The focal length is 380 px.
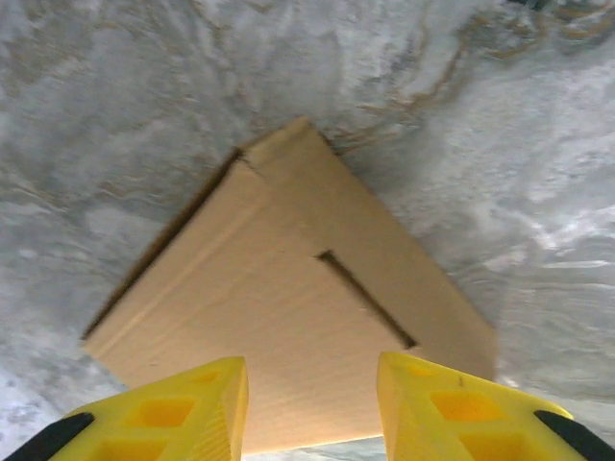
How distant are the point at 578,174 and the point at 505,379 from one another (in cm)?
13.2

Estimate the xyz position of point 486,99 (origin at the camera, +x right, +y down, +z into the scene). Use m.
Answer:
(0.070, -0.052, 0.147)

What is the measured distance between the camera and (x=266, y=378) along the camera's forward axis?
0.725 feet

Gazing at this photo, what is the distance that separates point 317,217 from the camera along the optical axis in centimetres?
15.6

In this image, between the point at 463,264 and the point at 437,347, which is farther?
the point at 463,264

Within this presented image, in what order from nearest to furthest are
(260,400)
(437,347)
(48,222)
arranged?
(437,347) < (260,400) < (48,222)

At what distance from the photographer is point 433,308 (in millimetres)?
179

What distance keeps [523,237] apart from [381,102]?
0.293 ft

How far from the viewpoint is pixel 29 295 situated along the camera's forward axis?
1.474 ft

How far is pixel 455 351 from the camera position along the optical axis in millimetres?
175

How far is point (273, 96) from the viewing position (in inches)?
7.22

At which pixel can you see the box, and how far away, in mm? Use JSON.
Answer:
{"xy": [288, 317], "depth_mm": 183}

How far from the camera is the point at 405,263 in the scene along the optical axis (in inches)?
7.10

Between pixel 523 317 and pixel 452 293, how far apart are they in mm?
38

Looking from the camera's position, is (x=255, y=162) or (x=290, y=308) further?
(x=290, y=308)

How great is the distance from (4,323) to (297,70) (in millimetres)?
615

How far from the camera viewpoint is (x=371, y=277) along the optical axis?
0.529 ft

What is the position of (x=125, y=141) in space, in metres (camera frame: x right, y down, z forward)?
(-0.119, -0.058, 0.242)
